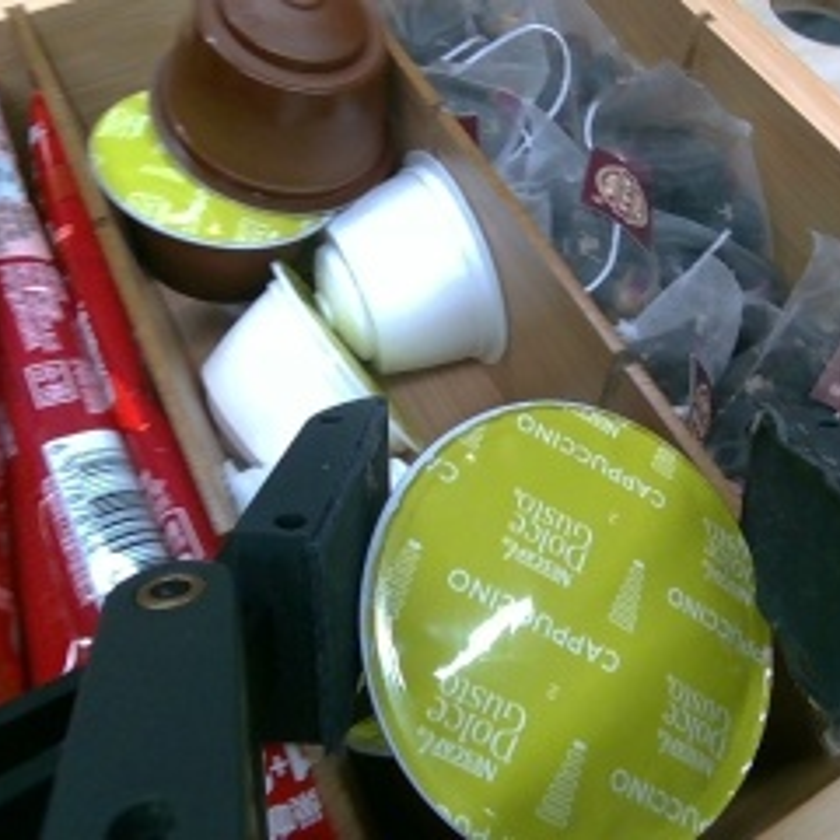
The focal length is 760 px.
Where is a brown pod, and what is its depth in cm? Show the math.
Location: (271, 85)
Edge pixels: (155, 105), (386, 105)
Apparent span = 386 − 155 = 231 px
Actual span ≈ 4.8 cm
Distance from the camera = focal length × actual span / apparent span = 760 × 4.8 / 231 = 15.8 cm
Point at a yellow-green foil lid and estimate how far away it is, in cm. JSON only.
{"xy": [568, 638], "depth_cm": 7.3}
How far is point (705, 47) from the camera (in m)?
0.18
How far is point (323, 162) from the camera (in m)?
0.16
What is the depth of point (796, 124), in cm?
16.3
